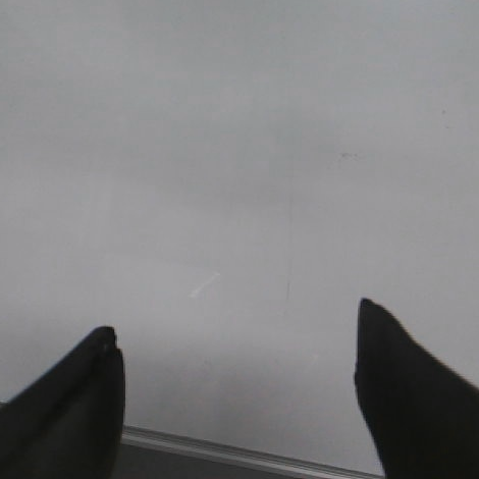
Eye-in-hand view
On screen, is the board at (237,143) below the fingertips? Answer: No.
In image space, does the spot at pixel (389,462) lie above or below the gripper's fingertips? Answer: The spot at pixel (389,462) appears below the gripper's fingertips in the photo.
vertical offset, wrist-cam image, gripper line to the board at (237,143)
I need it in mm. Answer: Should be 12 mm up.
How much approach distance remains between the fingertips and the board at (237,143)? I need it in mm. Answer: 193 mm or so.
